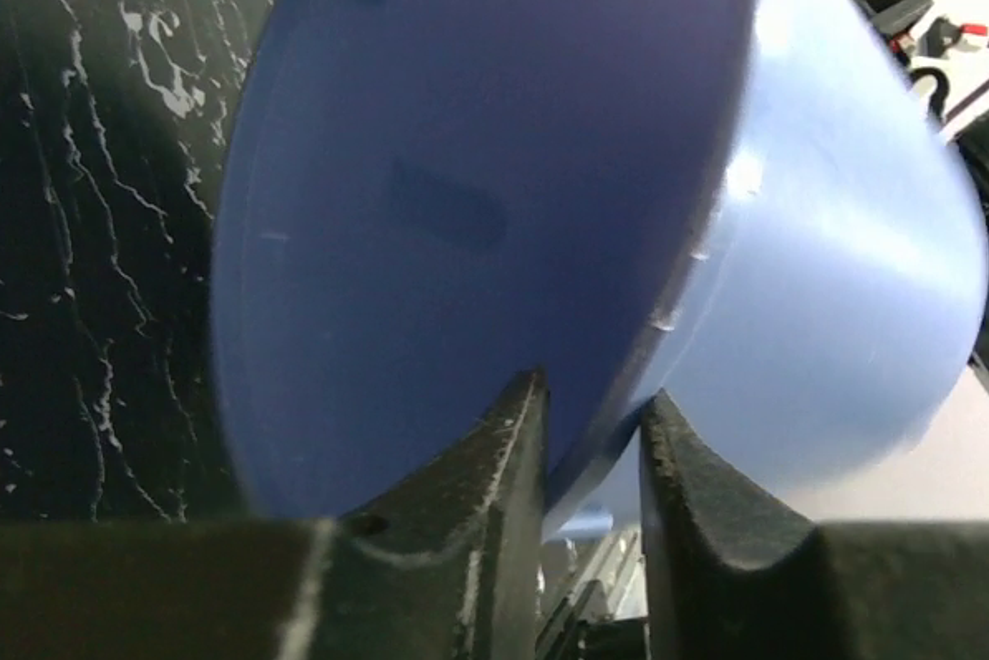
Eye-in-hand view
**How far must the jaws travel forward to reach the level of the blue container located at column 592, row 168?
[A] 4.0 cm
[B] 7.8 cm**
B

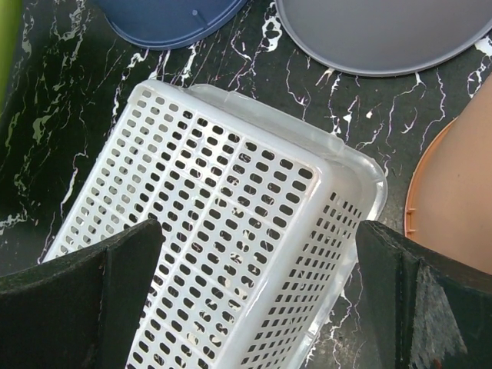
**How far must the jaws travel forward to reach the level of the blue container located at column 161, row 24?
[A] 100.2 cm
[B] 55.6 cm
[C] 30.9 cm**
C

